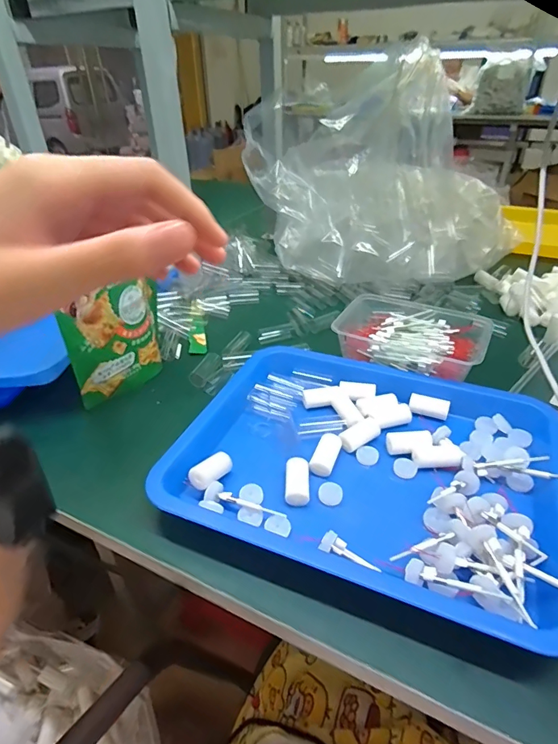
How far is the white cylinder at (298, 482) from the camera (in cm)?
38.7
